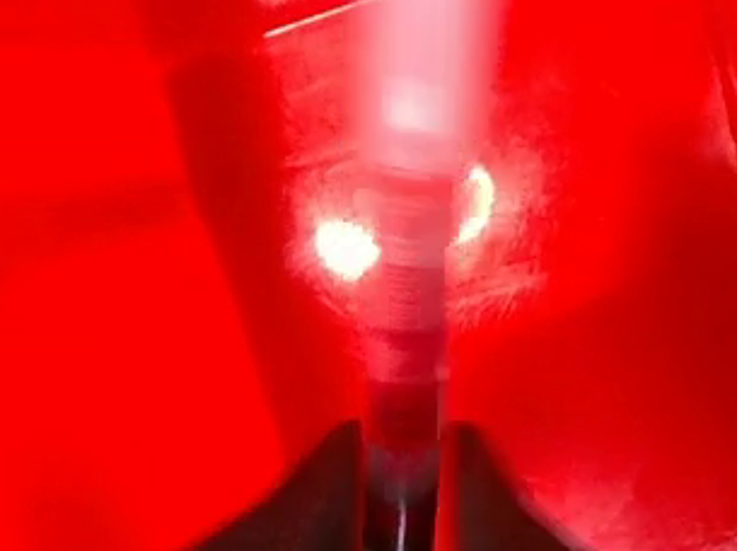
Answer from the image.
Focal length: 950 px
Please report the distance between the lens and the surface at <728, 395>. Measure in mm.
160
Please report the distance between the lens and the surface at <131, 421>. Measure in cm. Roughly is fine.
14
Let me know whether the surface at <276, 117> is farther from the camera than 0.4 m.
No
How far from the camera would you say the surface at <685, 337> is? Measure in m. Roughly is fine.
0.16
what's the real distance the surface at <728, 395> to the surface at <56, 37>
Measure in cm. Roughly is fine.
12
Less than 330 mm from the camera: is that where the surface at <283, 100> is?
Yes
